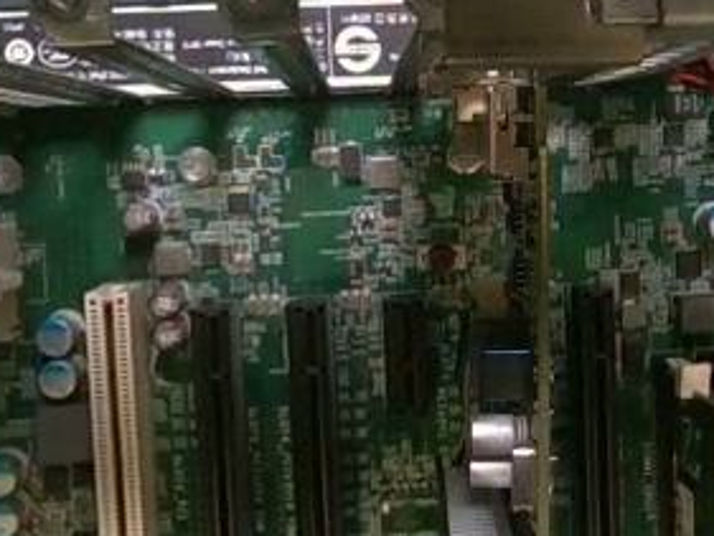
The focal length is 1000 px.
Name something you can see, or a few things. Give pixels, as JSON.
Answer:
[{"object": "gpu", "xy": [484, 463]}]

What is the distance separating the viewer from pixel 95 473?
0.738ft

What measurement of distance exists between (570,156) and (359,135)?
0.047 m

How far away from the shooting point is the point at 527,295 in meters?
0.218

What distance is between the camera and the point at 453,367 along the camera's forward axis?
222mm

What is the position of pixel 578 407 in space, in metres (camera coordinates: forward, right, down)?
(0.221, 0.049, 0.031)

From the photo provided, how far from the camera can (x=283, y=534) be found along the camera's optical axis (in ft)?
0.740

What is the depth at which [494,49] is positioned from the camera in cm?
11.3

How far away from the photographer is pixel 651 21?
109 mm

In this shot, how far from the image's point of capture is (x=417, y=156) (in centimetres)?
21.8

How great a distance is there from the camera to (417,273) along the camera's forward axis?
0.220m

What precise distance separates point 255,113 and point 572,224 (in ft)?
0.242

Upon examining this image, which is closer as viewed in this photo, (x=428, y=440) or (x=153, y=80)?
(x=153, y=80)

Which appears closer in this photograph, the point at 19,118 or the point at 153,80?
the point at 153,80

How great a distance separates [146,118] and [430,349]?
0.080 metres

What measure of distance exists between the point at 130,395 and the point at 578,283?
9.8 cm

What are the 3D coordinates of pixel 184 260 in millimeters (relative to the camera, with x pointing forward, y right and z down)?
(219, -37, -2)
